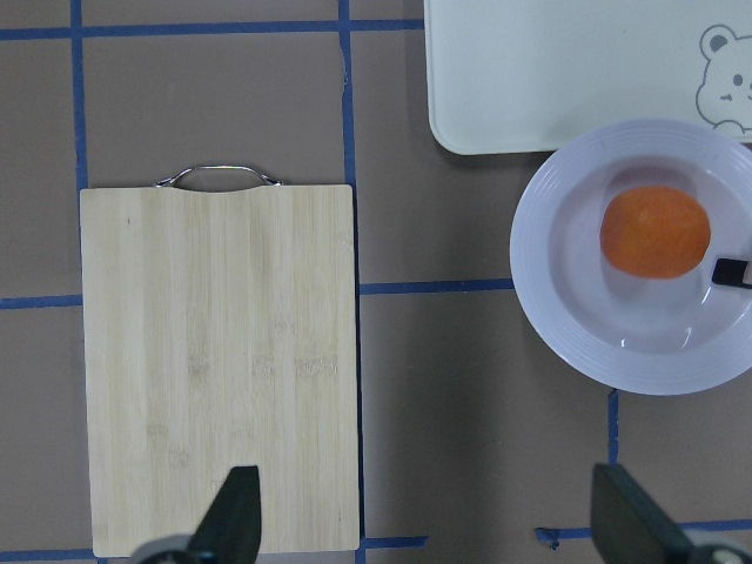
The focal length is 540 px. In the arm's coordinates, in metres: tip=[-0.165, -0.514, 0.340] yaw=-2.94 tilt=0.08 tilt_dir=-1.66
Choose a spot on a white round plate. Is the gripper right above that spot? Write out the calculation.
White round plate: pixel (659, 337)
Going straight down, the gripper lands at: (385, 334)
Offset right in the picture ~ 0.253 m
Offset up in the picture ~ -0.007 m
Picture right, in the arm's axes = (cos(yaw), sin(yaw)) = (cos(-2.94), sin(-2.94)) = (-0.980, -0.200)
Picture up, in the arm's axes = (-sin(yaw), cos(yaw)) = (0.200, -0.980)
Move = offset right * picture right + offset up * picture up = 0.253 * (-0.980, -0.200) + (-0.007) * (0.200, -0.980) = (-0.249, -0.044) m
Goal = tip + move = (-0.165, -0.514) + (-0.249, -0.044) = (-0.414, -0.558) m
Length of the move = sqrt((-0.249)**2 + (-0.044)**2) = 0.253 m
Lined up (within 0.02 m)? 0.253 >= 0.02, so no
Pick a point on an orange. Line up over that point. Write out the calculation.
Orange: pixel (656, 226)
Going straight down, the gripper lands at: (385, 334)
Offset right in the picture ~ 0.218 m
Offset up in the picture ~ 0.092 m
Picture right, in the arm's axes = (cos(yaw), sin(yaw)) = (cos(-2.94), sin(-2.94)) = (-0.980, -0.200)
Picture up, in the arm's axes = (-sin(yaw), cos(yaw)) = (0.200, -0.980)
Move = offset right * picture right + offset up * picture up = 0.218 * (-0.980, -0.200) + 0.092 * (0.200, -0.980) = (-0.195, -0.134) m
Goal = tip + move = (-0.165, -0.514) + (-0.195, -0.134) = (-0.360, -0.648) m
Length of the move = sqrt((-0.195)**2 + (-0.134)**2) = 0.237 m
Lined up before the move (within 0.02 m)? 0.237 >= 0.02, so no
